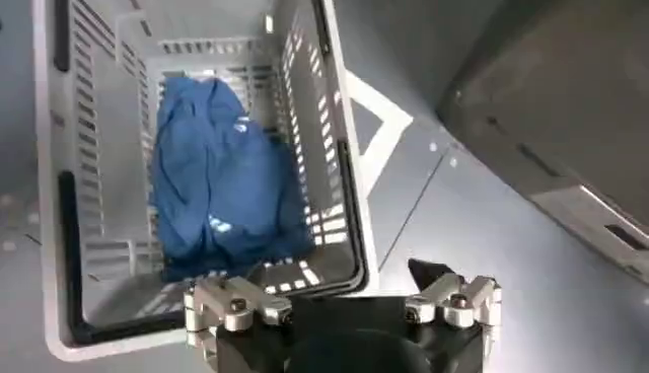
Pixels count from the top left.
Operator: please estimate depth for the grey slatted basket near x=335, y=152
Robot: 37.3 centimeters
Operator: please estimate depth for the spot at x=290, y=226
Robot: 50.9 centimeters
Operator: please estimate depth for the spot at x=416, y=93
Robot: 64.9 centimeters
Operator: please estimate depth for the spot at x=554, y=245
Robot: 62.3 centimeters
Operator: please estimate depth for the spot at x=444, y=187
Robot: 61.6 centimeters
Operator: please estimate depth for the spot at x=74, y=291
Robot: 29.8 centimeters
